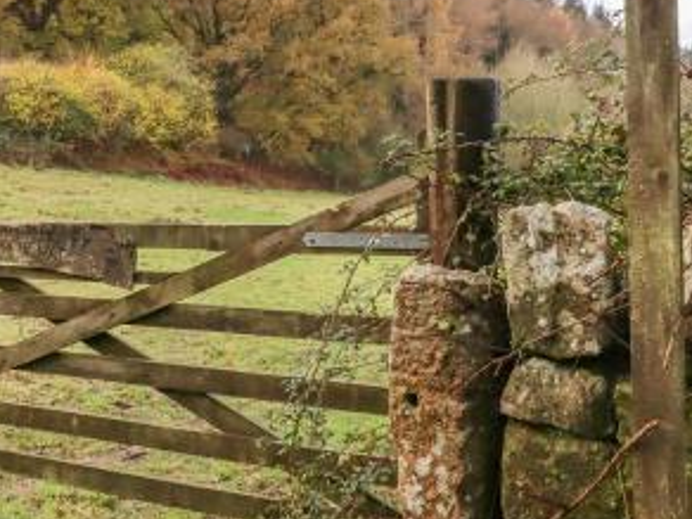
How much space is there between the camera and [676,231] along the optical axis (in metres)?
2.46

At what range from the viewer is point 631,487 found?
2631mm

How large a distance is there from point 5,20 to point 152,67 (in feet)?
21.3

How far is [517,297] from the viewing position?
9.07ft

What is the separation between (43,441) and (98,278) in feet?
7.00

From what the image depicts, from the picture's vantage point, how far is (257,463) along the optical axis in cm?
353

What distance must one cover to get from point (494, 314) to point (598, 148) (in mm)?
785

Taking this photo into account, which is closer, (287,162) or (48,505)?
(48,505)

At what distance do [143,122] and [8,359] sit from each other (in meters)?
25.1

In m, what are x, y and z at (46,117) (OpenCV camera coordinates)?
(-9.20, -4.36, 25.30)

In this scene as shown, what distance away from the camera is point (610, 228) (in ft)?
9.32

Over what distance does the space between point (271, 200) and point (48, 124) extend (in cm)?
729

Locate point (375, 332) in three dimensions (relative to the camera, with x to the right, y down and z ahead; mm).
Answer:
(97, 262, 3307)

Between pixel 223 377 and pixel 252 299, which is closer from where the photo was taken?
pixel 223 377

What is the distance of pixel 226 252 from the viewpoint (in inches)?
139

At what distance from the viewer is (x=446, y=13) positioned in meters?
40.5

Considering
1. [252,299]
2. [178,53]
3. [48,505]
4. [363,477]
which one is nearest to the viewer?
[363,477]

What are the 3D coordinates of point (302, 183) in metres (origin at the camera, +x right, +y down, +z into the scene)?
(-1.90, -3.21, 35.72)

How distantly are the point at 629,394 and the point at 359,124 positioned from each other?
111 ft

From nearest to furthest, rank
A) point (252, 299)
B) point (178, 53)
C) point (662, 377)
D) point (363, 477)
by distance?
point (662, 377) < point (363, 477) < point (252, 299) < point (178, 53)

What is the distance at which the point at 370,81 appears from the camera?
3624cm

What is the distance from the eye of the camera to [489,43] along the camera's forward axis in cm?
4512

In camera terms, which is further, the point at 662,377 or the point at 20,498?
the point at 20,498
